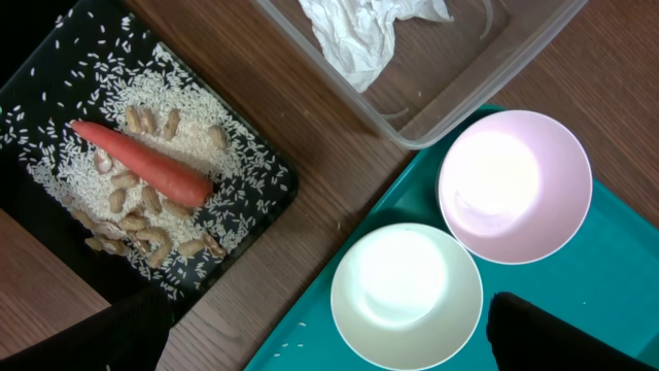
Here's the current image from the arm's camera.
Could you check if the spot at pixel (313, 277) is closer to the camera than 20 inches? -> Yes.
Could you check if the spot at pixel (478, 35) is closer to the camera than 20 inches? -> Yes.
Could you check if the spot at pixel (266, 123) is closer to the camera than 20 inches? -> Yes.
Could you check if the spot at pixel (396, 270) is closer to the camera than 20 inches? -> Yes.
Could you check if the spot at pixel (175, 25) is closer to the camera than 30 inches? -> Yes.
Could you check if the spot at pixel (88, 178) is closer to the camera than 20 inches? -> Yes.
